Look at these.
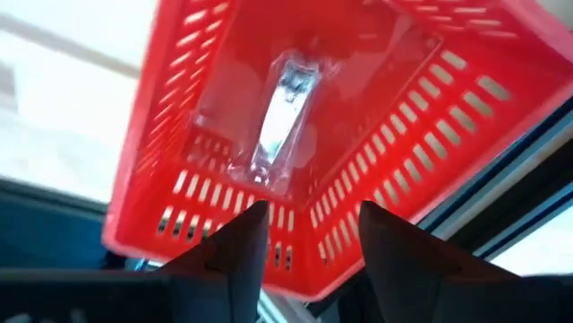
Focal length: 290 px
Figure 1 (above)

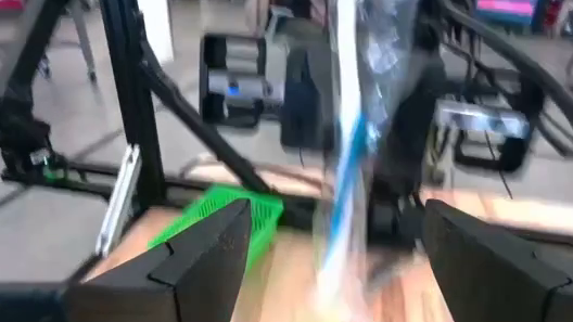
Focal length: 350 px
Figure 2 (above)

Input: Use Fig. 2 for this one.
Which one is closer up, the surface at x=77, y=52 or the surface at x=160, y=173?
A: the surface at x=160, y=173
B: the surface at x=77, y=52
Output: A: the surface at x=160, y=173
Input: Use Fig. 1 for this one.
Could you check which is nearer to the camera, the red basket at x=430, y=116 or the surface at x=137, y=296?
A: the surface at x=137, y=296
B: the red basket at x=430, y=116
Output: A: the surface at x=137, y=296
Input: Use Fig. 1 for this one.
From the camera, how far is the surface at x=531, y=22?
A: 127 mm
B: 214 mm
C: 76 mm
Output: C: 76 mm
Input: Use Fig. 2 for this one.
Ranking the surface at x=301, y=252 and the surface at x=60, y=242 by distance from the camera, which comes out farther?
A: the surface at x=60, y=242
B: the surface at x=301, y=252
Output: A: the surface at x=60, y=242
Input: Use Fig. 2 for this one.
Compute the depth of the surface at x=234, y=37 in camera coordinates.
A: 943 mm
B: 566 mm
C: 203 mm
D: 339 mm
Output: C: 203 mm
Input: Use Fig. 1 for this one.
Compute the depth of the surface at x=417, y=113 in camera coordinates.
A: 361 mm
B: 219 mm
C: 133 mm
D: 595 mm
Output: C: 133 mm
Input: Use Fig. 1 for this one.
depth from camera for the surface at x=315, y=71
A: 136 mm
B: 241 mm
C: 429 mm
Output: A: 136 mm
